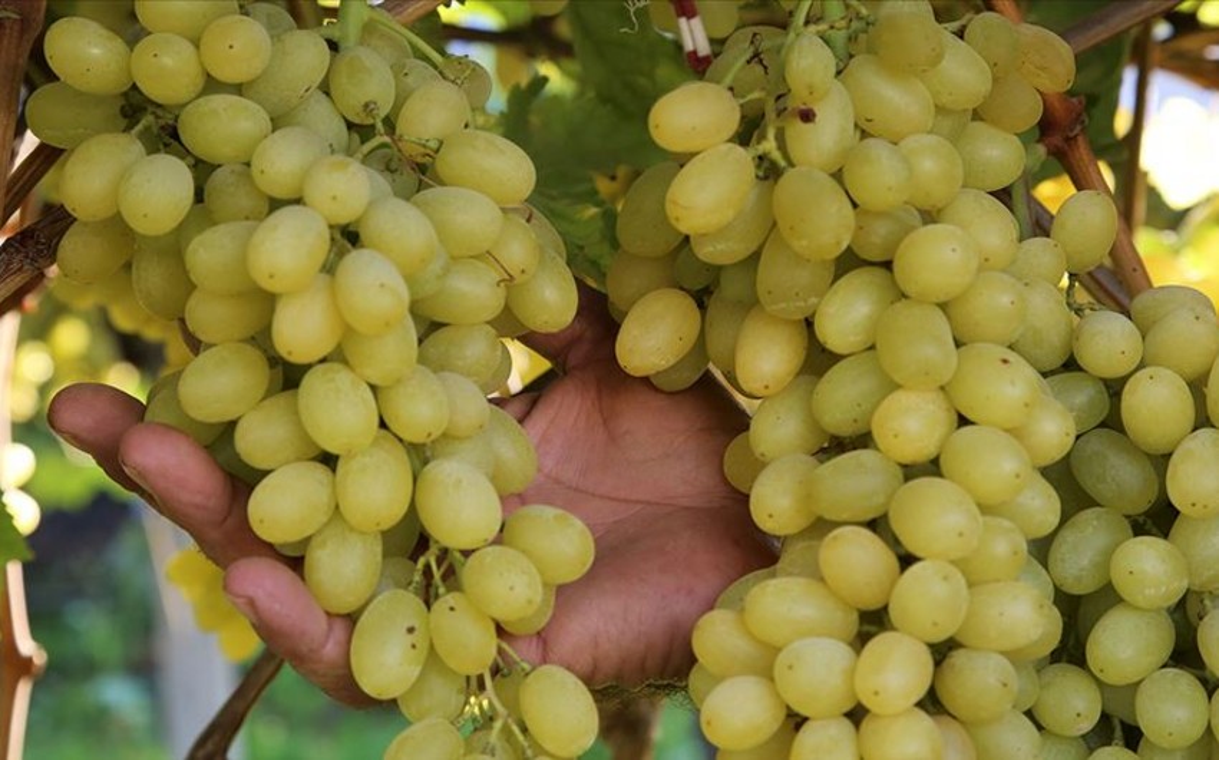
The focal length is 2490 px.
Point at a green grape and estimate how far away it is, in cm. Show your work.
Location: (796, 611)
Endpoints: (743, 607), (858, 617)
Apparent size = sqrt((858 - 743)^2 + (617 - 607)^2) = 115 px
Actual size: about 2.5 cm
Distance = focal length * actual size / apparent size = 2490 * 2.5 / 115 = 54.1 cm
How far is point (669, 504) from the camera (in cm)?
64.3
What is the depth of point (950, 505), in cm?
53.3
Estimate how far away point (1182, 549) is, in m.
0.57
